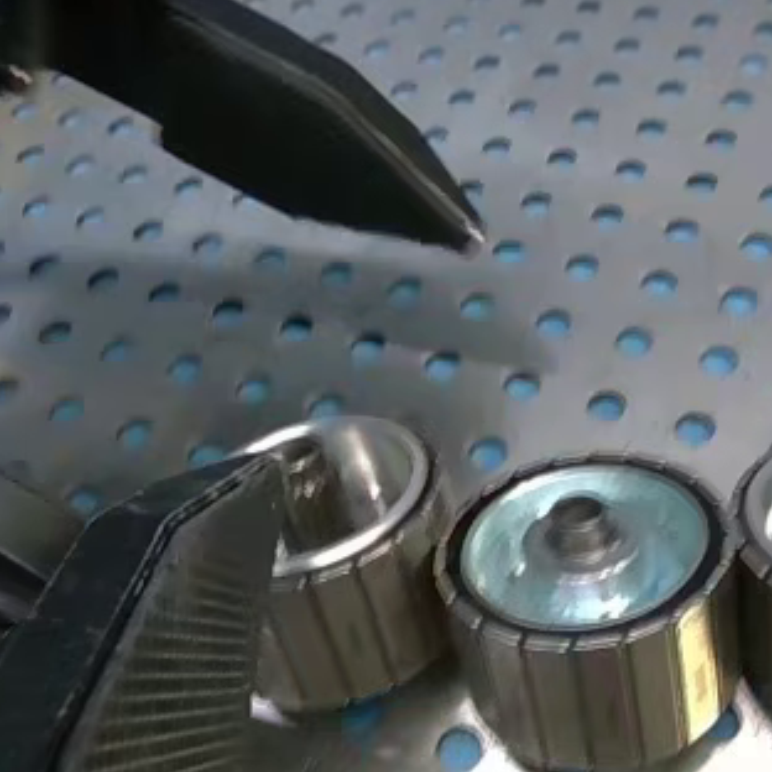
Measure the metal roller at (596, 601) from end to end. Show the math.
Real span ~ 3.9 cm
Edges: (555, 462), (645, 763)
Apparent span = sqrt((645 - 555)**2 + (763 - 462)**2) = 314 px
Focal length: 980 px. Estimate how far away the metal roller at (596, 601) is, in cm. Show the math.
Depth = focal length * real span / apparent span = 980 * 3.9 / 314 = 12.2 cm
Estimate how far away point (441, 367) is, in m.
0.17
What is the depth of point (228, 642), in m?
0.08
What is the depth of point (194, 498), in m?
0.08
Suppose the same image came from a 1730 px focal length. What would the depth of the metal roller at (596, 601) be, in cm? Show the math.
Depth = focal length * real span / apparent span = 1730 * 3.9 / 314 = 21.5 cm
